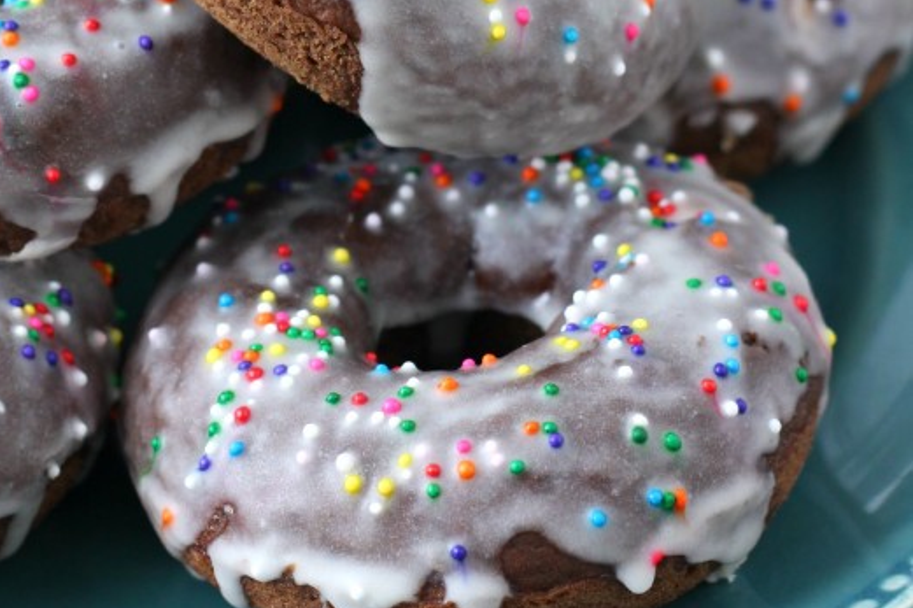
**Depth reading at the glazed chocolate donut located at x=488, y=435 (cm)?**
39 cm

